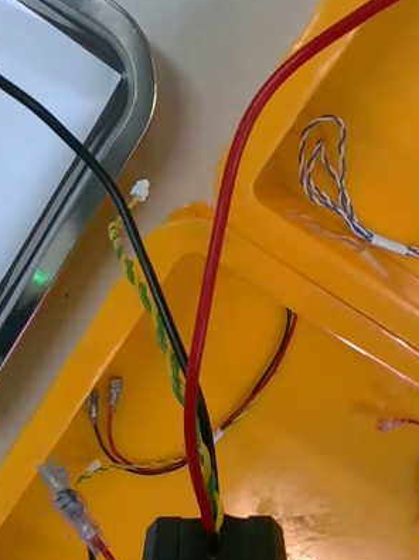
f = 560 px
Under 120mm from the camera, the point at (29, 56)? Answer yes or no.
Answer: no
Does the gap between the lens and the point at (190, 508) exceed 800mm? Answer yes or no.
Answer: no
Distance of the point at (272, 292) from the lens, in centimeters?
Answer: 23.2
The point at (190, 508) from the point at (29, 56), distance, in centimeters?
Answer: 27.2
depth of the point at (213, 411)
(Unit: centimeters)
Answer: 32.5
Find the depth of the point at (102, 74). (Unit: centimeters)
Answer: 26.1
